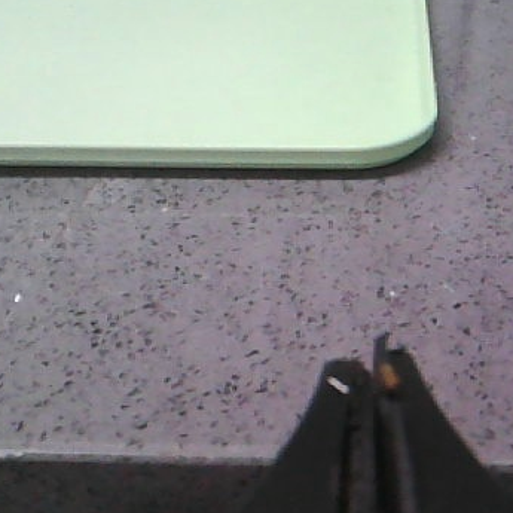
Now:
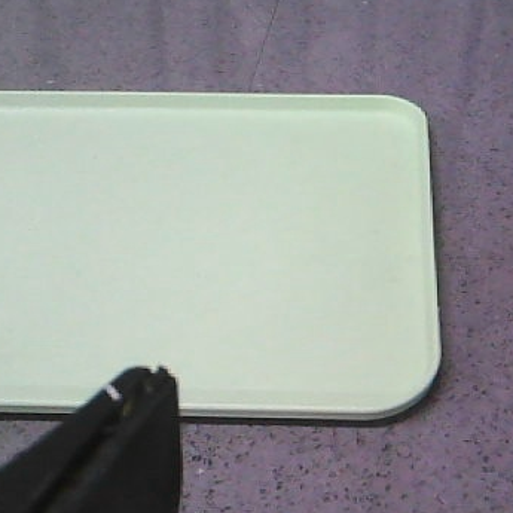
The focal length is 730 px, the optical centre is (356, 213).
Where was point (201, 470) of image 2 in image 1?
[165, 210]
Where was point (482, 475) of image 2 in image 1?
[485, 210]
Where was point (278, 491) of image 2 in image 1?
[253, 223]
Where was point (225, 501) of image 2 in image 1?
[191, 231]
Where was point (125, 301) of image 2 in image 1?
[92, 94]
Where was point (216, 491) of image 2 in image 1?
[181, 224]
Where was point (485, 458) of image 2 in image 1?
[488, 199]
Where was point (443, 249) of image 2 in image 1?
[441, 62]
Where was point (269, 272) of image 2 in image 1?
[251, 76]
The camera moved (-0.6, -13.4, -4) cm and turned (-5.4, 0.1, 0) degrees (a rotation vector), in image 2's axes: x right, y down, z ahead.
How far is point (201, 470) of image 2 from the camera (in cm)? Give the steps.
In image 1: (165, 210)
Lens distortion: small
Corrected for the turn = (165, 210) rotated by (5.4, -0.1, 0) degrees = (163, 141)
Shift in y = 141 − 470 = -329 px
Pixels from centre = 141 − 213 = -72 px
Depth = (focal length × move down − pixels from centre × move ahead) / shift = (730 × (-13.4) − (-72) × (-4)) / (-329) = (-9782 − 288) / (-329) = -10070 / (-329) = 30.6 cm
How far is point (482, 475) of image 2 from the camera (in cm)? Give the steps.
In image 1: (485, 210)
Lens distortion: small
Corrected for the turn = (485, 210) rotated by (5.4, -0.1, 0) degrees = (484, 141)
Shift in y = 141 − 475 = -334 px
Pixels from centre = 141 − 213 = -72 px
Depth = (focal length × move down − pixels from centre × move ahead) / shift = (730 × (-13.4) − (-72) × (-4)) / (-334) = (-9782 − 288) / (-334) = -10070 / (-334) = 30.1 cm
